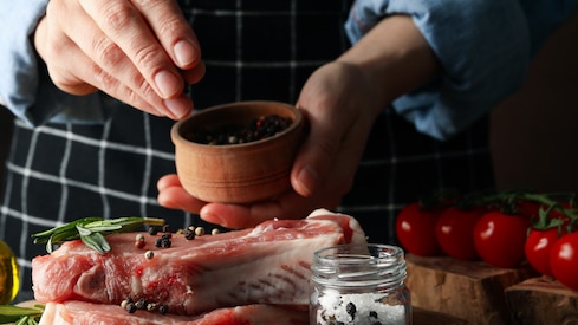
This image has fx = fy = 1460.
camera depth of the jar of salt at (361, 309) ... 30.0 in
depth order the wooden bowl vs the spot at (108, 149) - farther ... the spot at (108, 149)
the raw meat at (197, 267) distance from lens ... 31.5 in
